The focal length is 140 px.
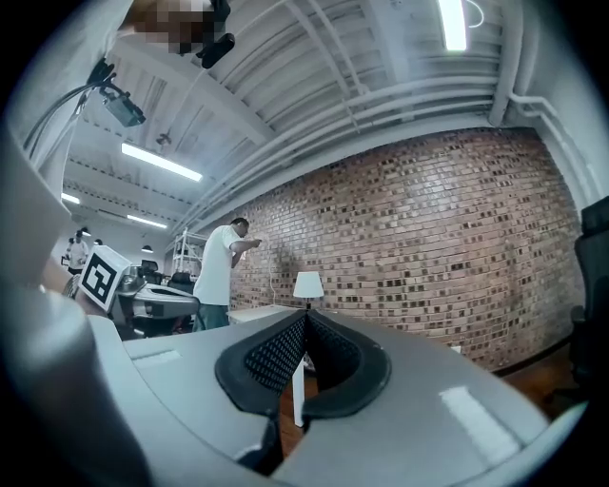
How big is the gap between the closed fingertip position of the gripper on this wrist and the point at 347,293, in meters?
1.25

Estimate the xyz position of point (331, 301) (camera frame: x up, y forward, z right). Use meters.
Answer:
(-0.575, 1.282, 0.236)

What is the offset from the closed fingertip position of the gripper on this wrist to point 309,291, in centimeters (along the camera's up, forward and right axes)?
(-28.1, 80.9, 2.8)

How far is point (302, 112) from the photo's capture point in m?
1.48

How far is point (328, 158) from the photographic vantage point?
65.82 inches

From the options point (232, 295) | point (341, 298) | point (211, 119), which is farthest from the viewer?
point (232, 295)

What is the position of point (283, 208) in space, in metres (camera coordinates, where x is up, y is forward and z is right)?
(0.431, 1.889, -0.314)

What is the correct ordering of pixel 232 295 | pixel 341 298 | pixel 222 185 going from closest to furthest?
1. pixel 341 298
2. pixel 232 295
3. pixel 222 185

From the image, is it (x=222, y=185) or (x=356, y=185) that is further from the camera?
(x=222, y=185)

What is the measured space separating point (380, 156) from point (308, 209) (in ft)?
3.26

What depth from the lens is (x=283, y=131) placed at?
1.76 metres

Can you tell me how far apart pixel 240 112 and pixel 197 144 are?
43.32 inches

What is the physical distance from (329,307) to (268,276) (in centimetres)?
87.2

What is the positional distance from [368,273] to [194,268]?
376.1cm

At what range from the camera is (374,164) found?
52.56 inches

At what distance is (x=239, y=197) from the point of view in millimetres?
2643

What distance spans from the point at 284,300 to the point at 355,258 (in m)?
0.93

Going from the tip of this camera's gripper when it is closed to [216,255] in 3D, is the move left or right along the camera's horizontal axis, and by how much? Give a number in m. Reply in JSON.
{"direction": "left", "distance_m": 0.785}

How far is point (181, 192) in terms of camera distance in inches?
111.73

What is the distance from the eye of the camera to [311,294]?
90.7 centimetres

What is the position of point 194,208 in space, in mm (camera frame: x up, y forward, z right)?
(753, 2838, -2621)

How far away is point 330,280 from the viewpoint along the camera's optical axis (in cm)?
133.7

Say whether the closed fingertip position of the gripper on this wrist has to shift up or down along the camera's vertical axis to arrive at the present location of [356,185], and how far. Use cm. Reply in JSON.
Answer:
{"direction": "up", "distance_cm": 62.4}

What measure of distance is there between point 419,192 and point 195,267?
4.35m

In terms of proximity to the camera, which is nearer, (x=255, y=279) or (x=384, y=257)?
(x=384, y=257)

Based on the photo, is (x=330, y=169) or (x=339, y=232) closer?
(x=339, y=232)

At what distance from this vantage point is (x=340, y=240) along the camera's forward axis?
1374mm
